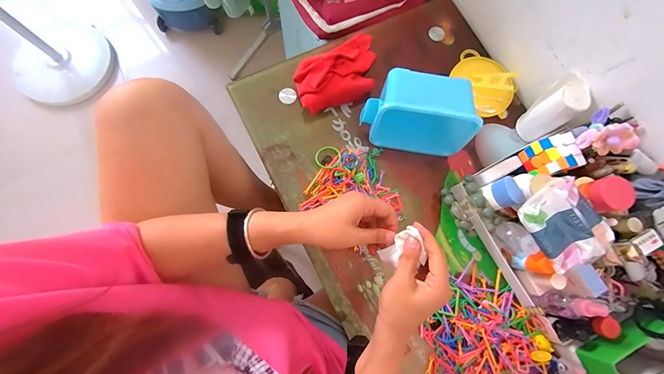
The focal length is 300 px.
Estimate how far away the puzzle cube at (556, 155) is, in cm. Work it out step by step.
Opposite edges: (522, 164), (579, 148)
Real size ≈ 9.7 cm
Size in pixels = √((579 - 522)² + (164 - 148)²) = 59 px
Distance from the camera = focal length × real size / size in pixels = 300 × 9.7 / 59 = 49.3 cm
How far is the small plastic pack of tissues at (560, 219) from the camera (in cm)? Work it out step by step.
Opposite edges: (539, 190), (593, 261)
Real size ≈ 12.7 cm
Size in pixels = √((593 - 539)² + (261 - 190)²) = 89 px
Distance from the camera = focal length × real size / size in pixels = 300 × 12.7 / 89 = 42.8 cm
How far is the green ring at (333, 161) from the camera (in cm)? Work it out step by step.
Opposite edges: (314, 158), (341, 158)
Real size ≈ 5.1 cm
Size in pixels = 341 - 314 = 27 px
Distance from the camera = focal length × real size / size in pixels = 300 × 5.1 / 27 = 56.7 cm
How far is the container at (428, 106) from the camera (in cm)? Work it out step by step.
Opposite edges: (364, 103), (483, 123)
Real size ≈ 21.8 cm
Size in pixels = √((483 - 364)² + (123 - 103)²) = 121 px
Distance from the camera = focal length × real size / size in pixels = 300 × 21.8 / 121 = 54.0 cm
